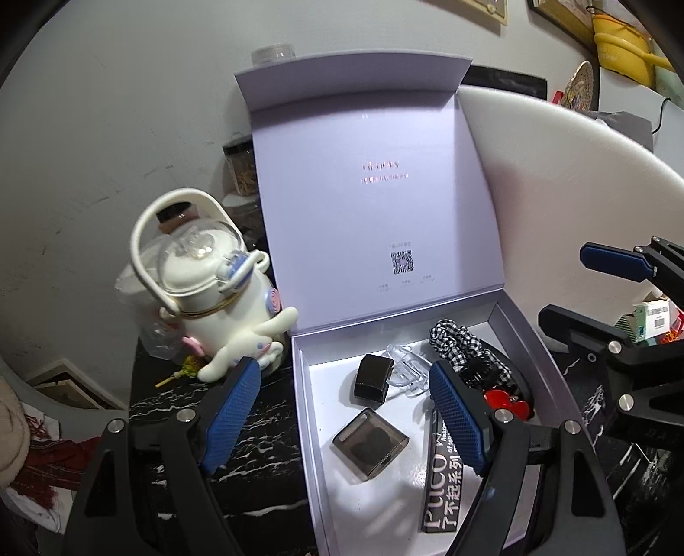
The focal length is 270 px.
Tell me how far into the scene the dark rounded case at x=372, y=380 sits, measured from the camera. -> 21.0cm
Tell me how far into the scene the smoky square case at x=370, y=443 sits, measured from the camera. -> 17.6cm
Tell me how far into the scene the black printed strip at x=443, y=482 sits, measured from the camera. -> 15.0cm
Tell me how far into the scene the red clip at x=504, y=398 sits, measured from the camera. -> 17.7cm
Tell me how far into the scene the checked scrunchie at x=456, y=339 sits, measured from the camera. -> 22.8cm
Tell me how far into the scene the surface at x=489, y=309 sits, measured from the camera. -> 26.2cm
